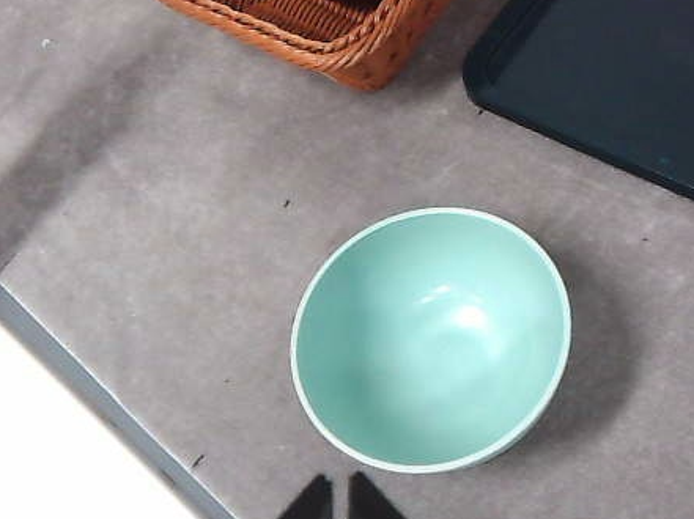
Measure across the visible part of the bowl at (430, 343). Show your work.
True span ≈ 12.0 cm
Edges: (291, 340), (568, 340)
Apparent span = 568 - 291 = 277 px
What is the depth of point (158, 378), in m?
0.41
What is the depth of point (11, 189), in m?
0.52
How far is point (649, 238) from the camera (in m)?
0.34
